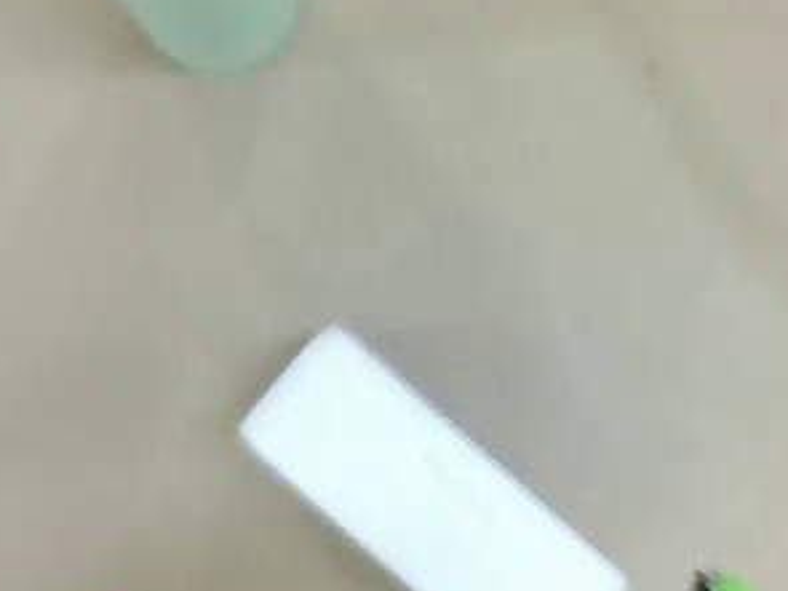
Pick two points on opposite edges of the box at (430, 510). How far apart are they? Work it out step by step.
Physical size ≈ 5.0 cm
Edges: (382, 565), (485, 449)
Size in the image = √((485 − 382)² + (565 − 449)²) = 155 px
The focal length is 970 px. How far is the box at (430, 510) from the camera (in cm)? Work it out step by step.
Depth = focal length × physical size ÷ size in the image = 970 × 5.0 ÷ 155 = 31.3 cm
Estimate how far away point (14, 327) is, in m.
0.38
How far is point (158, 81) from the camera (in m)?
0.39
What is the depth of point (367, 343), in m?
0.38
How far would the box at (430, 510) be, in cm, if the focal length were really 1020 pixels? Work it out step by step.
Depth = focal length × physical size ÷ size in the image = 1020 × 5.0 ÷ 155 = 32.9 cm
